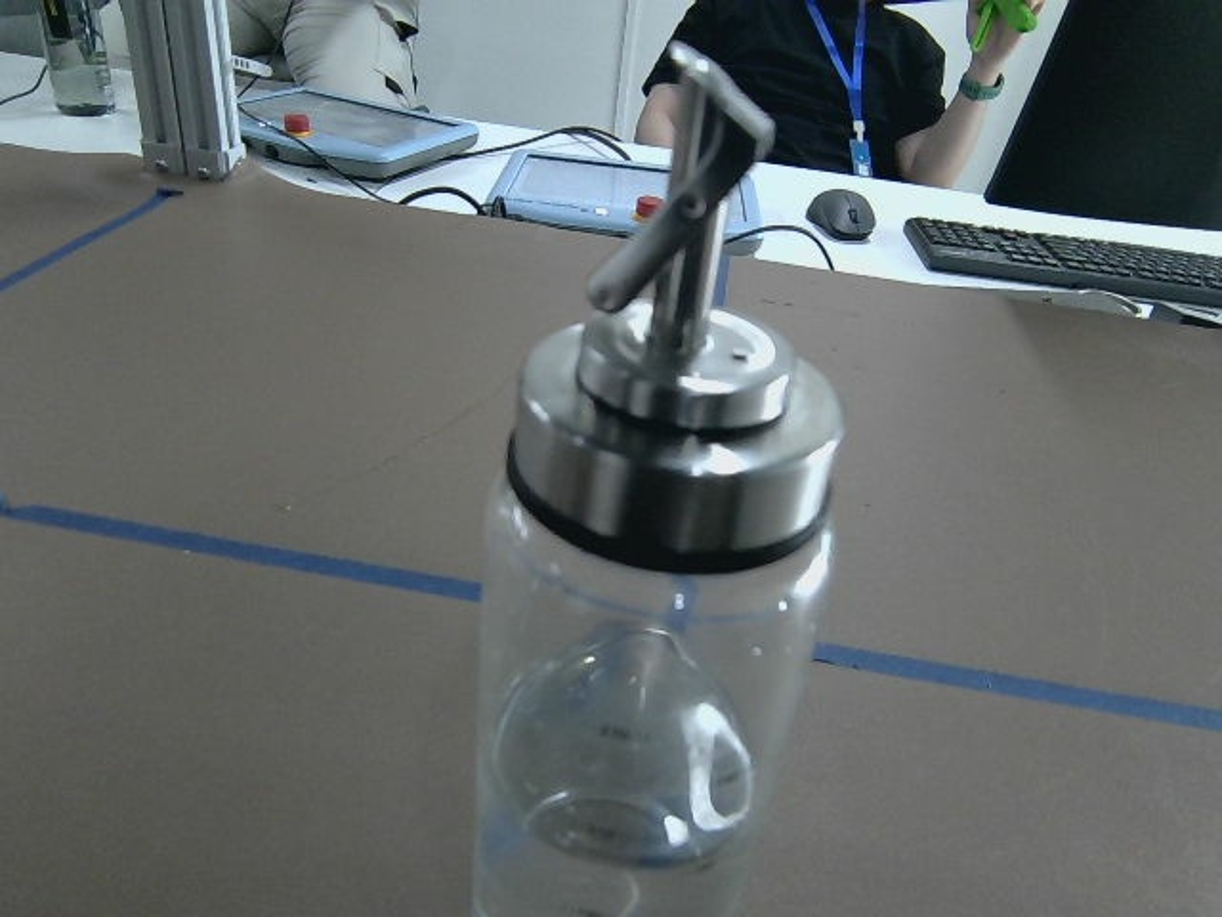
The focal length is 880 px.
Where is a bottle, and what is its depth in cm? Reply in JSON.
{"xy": [659, 526], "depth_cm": 12.3}
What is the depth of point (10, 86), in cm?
121.1
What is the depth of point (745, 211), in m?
0.985
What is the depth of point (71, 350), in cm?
44.4
